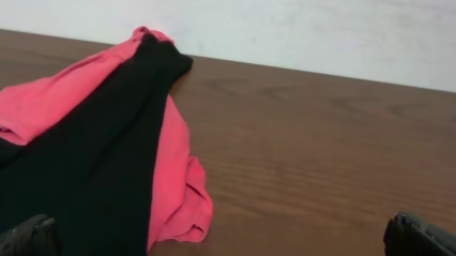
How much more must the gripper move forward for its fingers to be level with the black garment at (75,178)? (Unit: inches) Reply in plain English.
In the pointing direction, the distance still to close between the jaws and the black garment at (75,178) is 6.8 in.

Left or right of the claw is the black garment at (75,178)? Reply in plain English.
Horizontally, the black garment at (75,178) is offset from the gripper to the left.

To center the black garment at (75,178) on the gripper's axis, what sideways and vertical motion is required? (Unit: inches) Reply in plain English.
In the tool frame, pointing the fingers straight at the black garment at (75,178) calls for a shift of 5.1 in to the left and 4.5 in down.

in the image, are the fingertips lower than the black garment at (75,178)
Yes.

